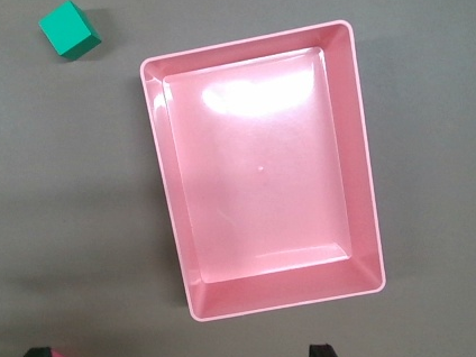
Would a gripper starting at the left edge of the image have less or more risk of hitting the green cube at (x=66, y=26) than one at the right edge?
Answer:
More
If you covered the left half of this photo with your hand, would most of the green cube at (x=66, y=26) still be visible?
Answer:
No
